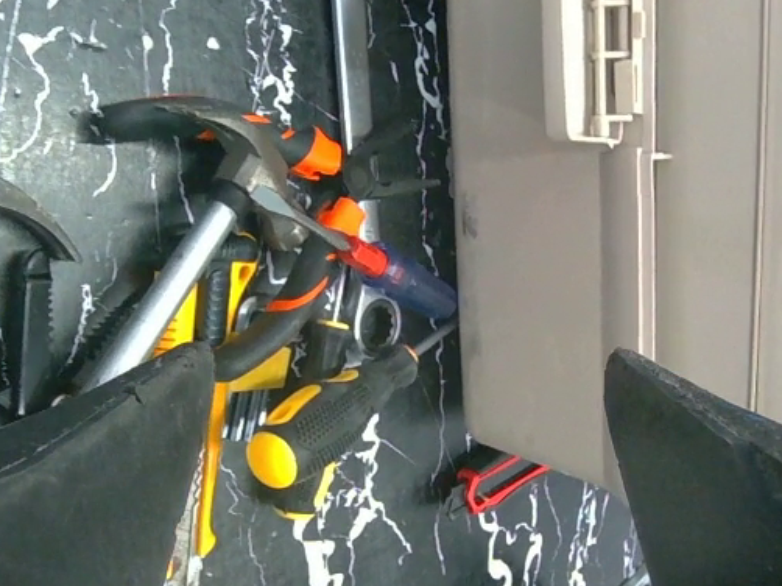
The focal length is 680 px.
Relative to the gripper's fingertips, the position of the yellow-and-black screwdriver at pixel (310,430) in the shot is lower.
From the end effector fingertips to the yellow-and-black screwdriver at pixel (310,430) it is 10.3 centimeters.
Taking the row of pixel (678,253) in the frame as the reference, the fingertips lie below it.
